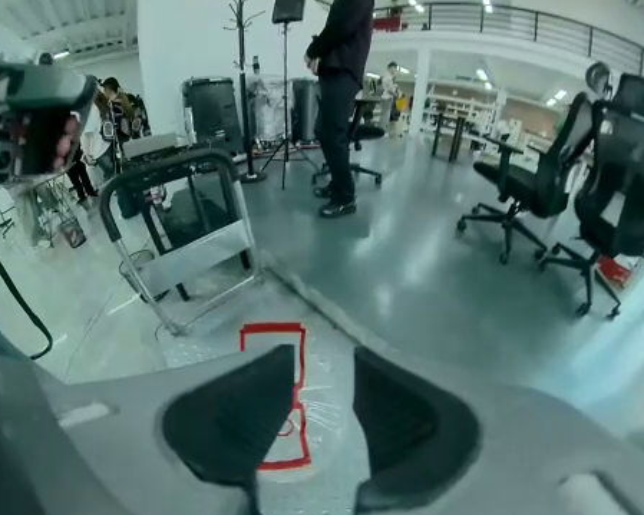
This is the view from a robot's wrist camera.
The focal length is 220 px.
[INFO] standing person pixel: (342,85)
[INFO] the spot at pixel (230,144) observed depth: 232cm.
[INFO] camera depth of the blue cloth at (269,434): Not in this picture.
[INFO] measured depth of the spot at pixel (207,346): 83cm.
